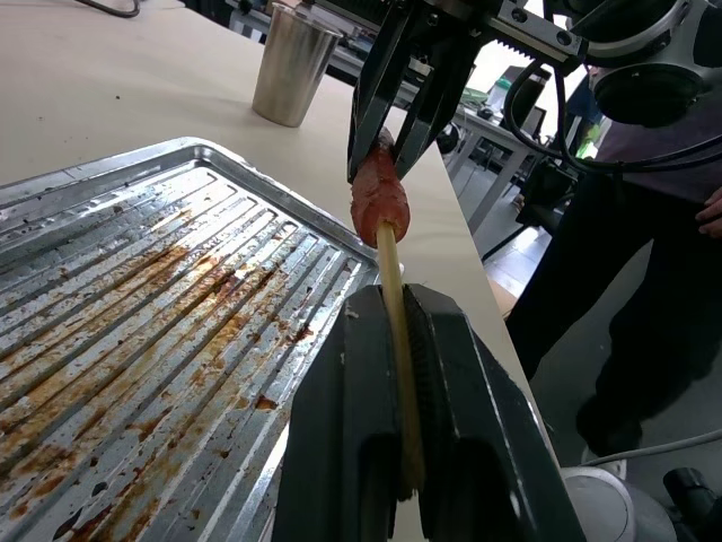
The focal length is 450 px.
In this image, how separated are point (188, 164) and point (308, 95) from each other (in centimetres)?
20.2

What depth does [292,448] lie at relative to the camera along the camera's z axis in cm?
6.1

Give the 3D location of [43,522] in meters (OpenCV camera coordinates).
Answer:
(-0.072, 0.058, 0.102)

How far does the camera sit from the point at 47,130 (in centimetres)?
24.1

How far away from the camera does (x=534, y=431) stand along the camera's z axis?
0.200ft

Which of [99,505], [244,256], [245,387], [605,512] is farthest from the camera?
[605,512]

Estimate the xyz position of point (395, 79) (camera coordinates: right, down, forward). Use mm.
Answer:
(14, -69, 156)

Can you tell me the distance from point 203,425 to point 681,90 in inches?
12.58

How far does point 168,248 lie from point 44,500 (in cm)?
11.1

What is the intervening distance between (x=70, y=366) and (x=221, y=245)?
0.09 meters

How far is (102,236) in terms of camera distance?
7.17 inches

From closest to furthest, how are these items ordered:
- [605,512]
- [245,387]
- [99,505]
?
[99,505]
[245,387]
[605,512]

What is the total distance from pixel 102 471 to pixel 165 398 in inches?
1.10

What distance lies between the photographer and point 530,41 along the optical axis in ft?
0.51

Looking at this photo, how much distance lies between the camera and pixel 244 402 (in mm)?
149

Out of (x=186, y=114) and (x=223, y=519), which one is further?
(x=186, y=114)

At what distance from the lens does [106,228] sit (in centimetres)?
18.7

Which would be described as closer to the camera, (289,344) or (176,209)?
(289,344)

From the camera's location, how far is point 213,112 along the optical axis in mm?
378

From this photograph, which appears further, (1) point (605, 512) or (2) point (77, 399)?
(1) point (605, 512)

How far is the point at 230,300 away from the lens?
0.19m

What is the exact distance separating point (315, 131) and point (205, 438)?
378mm

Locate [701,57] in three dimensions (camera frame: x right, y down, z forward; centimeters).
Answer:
(20.3, -12.7, 25.2)
